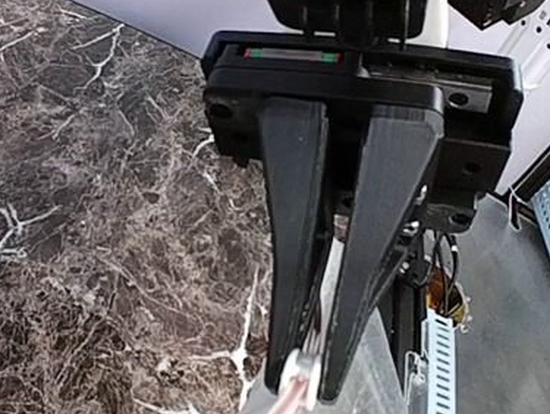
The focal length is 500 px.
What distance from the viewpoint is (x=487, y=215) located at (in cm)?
76.8

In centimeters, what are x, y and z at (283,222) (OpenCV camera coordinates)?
(0.2, 0.4, 13.3)

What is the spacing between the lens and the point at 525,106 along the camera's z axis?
0.726m

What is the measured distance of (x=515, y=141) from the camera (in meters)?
0.768

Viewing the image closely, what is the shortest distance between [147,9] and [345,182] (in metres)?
0.666

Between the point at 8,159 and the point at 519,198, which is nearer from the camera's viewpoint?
the point at 8,159

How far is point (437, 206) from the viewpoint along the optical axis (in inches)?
6.68

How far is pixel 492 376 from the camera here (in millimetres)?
528

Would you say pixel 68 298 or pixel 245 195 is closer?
pixel 68 298

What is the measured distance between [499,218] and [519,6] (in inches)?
24.97

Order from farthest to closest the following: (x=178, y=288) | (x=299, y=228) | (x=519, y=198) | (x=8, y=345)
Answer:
(x=519, y=198)
(x=178, y=288)
(x=8, y=345)
(x=299, y=228)

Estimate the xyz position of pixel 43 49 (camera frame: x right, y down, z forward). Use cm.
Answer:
(-28.4, -19.6, 55.6)

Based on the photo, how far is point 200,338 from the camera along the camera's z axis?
40.5 centimetres

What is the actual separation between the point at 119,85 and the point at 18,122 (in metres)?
0.147

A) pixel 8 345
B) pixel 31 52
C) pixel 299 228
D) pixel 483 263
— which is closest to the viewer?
pixel 299 228

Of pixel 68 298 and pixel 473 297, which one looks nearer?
pixel 68 298

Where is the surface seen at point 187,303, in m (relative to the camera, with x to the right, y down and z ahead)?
(-0.075, 0.082, 0.422)

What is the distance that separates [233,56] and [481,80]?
0.251 feet

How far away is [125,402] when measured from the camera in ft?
1.110

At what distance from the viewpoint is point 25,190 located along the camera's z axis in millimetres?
417

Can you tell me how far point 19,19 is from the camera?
577mm

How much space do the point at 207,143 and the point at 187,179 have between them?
0.072 metres

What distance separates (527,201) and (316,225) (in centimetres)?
80.5
